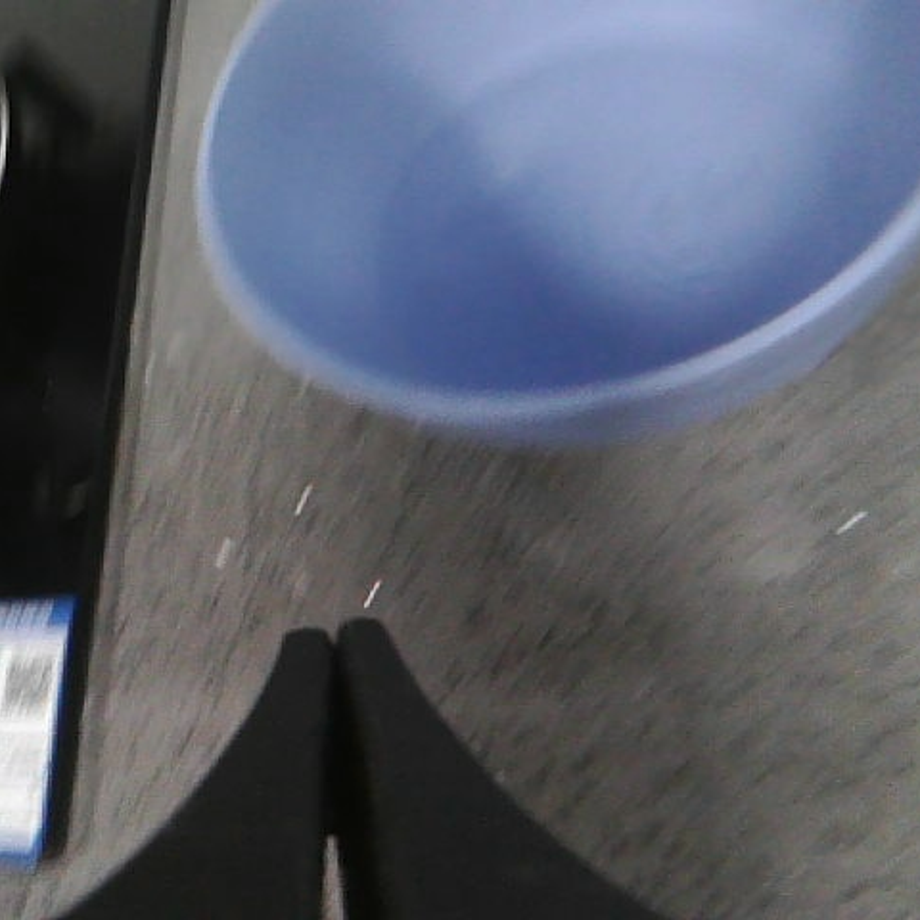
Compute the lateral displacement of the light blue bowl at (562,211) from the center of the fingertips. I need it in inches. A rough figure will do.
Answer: Right: 2 in.
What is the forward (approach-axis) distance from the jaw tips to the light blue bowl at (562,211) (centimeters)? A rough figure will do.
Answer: 14 cm.
